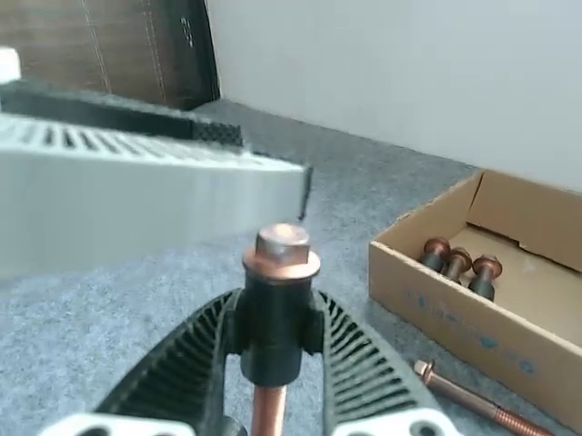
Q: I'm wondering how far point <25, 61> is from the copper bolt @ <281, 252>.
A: 24.4 inches
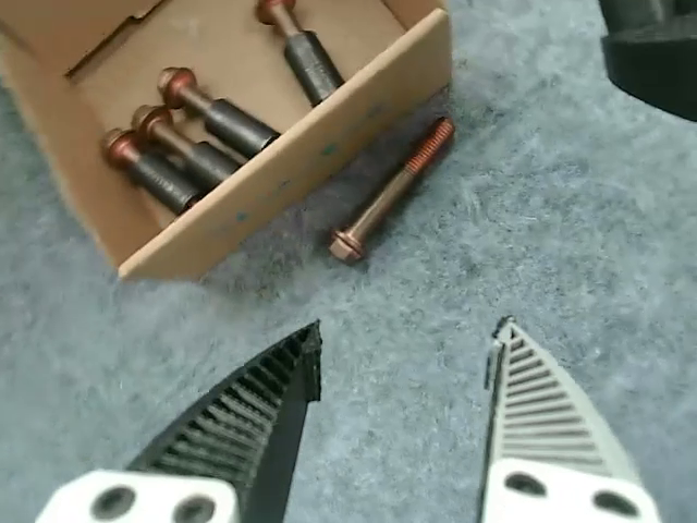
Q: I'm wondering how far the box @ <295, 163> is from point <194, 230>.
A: 1.8 inches
